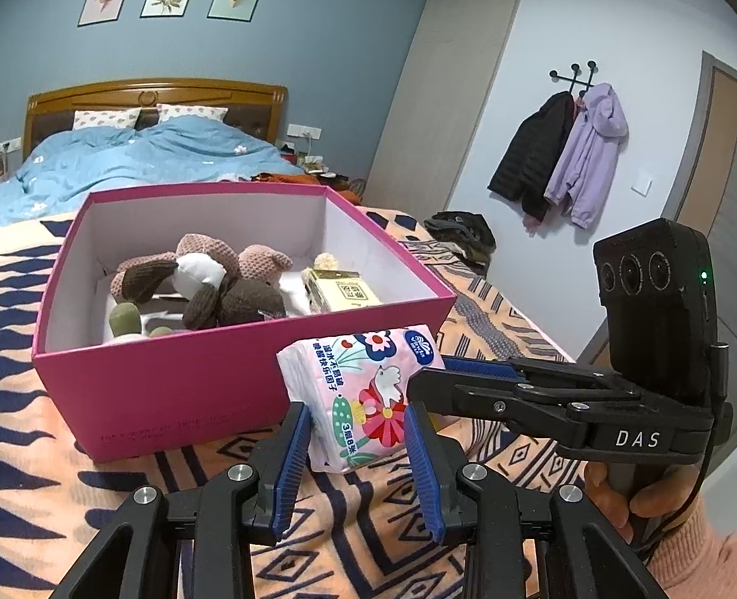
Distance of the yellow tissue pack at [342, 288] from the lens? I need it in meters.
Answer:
0.27
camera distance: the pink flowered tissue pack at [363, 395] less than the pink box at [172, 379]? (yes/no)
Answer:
Yes
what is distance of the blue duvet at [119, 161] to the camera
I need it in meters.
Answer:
0.89
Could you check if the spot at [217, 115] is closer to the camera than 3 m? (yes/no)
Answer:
Yes
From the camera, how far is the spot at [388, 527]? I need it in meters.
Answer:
0.18
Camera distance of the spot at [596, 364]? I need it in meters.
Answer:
1.23
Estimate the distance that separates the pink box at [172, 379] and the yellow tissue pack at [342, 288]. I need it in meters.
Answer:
0.16
